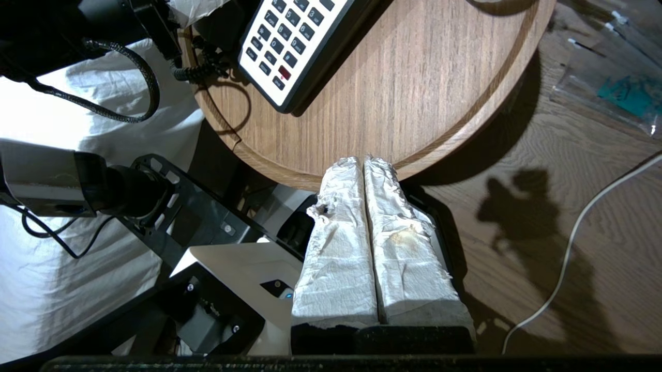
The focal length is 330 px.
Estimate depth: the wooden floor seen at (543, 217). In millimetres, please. 790 millimetres or so.
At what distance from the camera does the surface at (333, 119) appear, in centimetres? Looks like 34.9 centimetres.
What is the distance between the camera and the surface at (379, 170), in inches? It's 4.5 inches away.
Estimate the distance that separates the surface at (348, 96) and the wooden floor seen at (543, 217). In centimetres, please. It's about 68.6 centimetres.
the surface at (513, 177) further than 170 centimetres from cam Nope.
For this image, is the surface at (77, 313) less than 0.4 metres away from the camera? Nope.
